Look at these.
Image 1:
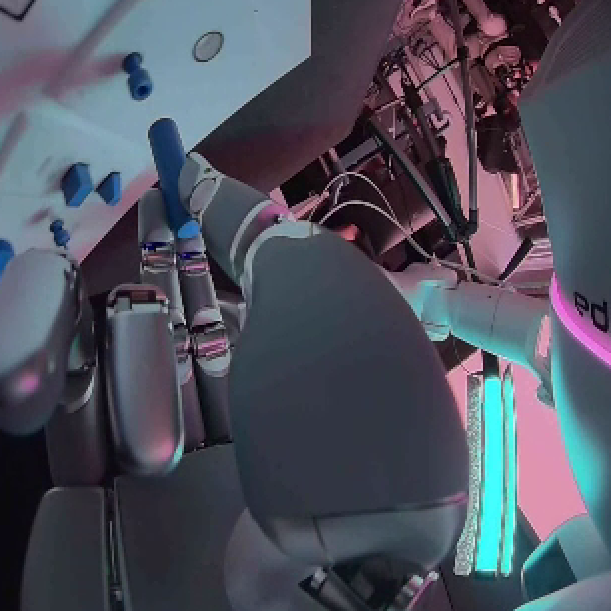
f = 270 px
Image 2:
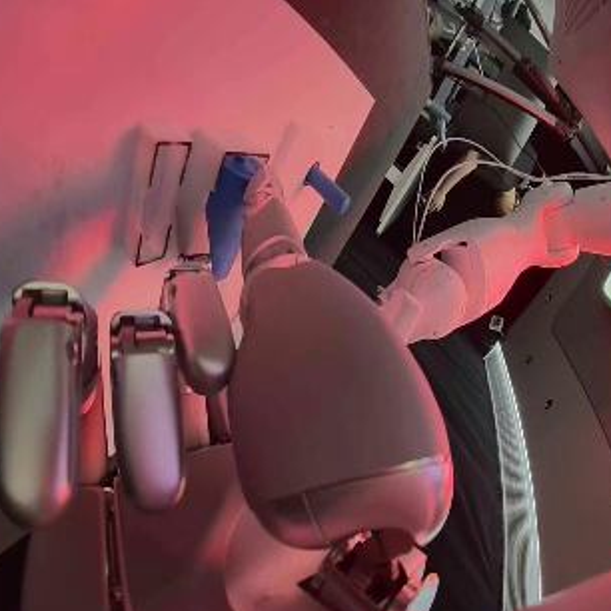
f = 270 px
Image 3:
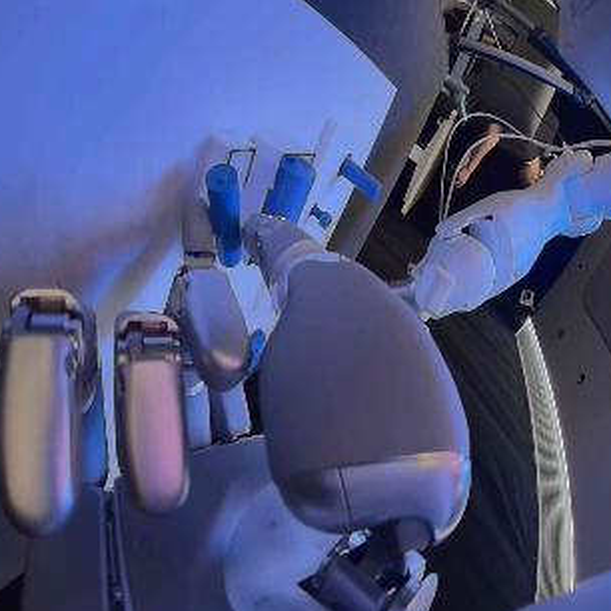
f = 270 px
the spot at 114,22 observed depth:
5.0 cm
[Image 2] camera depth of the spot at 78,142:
6.5 cm
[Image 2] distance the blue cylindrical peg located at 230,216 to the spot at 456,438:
189.5 cm
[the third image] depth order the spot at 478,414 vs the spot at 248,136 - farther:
the spot at 478,414
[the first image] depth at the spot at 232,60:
16.2 cm
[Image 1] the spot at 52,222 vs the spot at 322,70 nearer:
the spot at 52,222
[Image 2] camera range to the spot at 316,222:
38.1 cm
